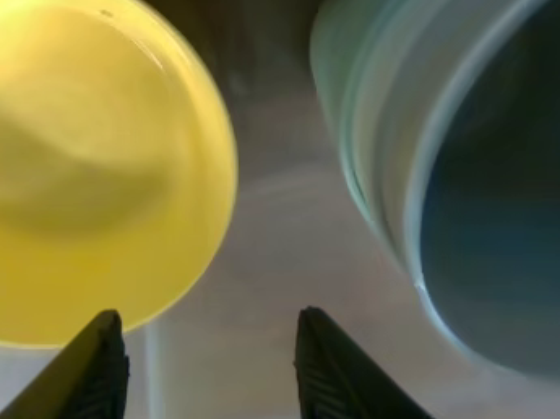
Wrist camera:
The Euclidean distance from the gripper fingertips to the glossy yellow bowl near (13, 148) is 13 centimeters.
